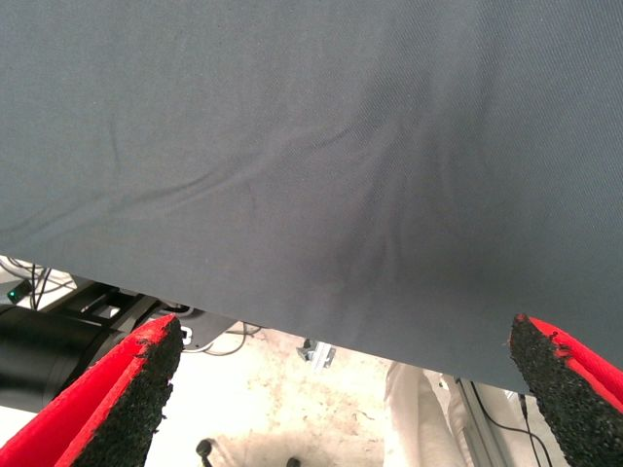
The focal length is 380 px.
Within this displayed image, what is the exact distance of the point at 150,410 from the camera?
0.261 ft

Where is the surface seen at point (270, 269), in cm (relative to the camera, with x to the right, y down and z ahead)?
(-2.7, 1.7, 22.9)

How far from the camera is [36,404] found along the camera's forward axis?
463 millimetres

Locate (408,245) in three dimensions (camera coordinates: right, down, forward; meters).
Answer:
(0.055, 0.003, 0.219)

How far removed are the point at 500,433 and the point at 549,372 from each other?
0.95 meters

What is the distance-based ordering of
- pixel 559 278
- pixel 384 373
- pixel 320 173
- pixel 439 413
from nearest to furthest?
pixel 320 173
pixel 559 278
pixel 439 413
pixel 384 373

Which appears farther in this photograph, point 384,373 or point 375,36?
point 384,373

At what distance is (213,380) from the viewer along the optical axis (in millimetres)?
1583

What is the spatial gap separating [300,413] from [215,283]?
1579mm

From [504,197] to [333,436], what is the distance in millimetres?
1747

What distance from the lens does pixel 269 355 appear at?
1.50m

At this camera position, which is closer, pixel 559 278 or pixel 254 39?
pixel 254 39

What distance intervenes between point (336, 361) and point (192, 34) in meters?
1.44

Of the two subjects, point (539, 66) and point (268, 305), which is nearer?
point (539, 66)

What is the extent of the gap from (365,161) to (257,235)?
75mm

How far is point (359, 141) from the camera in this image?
0.19 m

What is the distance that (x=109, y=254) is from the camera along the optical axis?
0.750 feet

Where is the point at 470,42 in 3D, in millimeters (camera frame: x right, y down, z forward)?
(72, -92, 171)

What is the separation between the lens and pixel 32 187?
0.21 meters

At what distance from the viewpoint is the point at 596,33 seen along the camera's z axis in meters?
0.17

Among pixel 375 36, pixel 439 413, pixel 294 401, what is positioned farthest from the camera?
pixel 294 401

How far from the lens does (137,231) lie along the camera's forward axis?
0.22 meters

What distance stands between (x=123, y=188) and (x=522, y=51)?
21.5 centimetres
